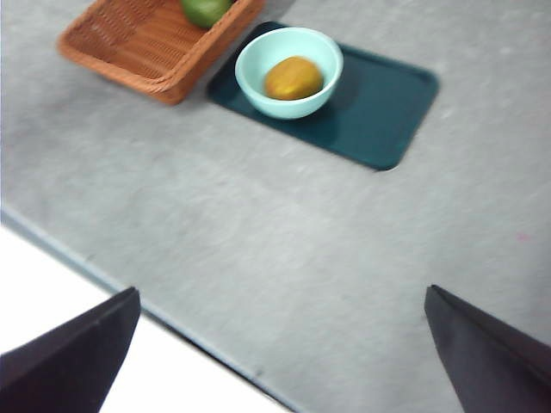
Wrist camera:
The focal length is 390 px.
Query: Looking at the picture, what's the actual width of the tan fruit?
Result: 69 millimetres.
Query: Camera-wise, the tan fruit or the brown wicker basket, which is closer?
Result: The tan fruit.
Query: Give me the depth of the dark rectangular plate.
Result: 478 millimetres.
